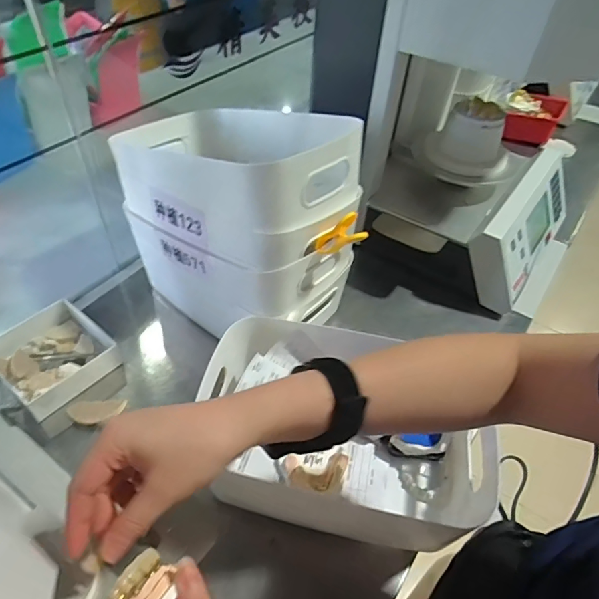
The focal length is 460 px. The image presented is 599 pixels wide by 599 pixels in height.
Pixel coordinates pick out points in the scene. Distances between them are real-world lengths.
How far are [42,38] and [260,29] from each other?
1.326ft

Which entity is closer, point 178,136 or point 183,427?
point 183,427

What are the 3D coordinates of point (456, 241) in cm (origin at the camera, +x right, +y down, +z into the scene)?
(23.7, -8.7, 70.4)

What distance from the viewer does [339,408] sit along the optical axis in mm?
291

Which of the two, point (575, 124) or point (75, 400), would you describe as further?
point (575, 124)

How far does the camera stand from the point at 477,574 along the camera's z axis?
40.5 cm

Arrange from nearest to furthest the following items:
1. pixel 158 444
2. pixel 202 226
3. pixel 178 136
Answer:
pixel 158 444
pixel 202 226
pixel 178 136

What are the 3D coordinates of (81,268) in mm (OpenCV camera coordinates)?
(-372, -53, 767)

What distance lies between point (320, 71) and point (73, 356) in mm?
571

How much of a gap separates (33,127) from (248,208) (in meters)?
0.722

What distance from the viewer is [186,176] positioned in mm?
515

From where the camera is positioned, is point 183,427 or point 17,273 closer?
point 183,427

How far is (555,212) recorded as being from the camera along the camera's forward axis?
0.848 meters

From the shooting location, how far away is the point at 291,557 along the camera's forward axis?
1.561 feet

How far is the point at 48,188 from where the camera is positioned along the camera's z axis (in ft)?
2.836

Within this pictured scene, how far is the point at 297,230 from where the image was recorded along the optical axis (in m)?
0.499

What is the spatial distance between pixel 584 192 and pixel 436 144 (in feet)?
1.750

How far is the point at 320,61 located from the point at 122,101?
56.3 centimetres

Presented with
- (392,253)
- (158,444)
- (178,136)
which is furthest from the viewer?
(392,253)

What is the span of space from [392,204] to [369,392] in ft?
1.789

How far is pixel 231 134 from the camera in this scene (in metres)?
0.720

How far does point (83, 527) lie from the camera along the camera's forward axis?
25.6 cm

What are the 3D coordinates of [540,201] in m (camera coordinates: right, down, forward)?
(0.416, -0.168, 0.815)
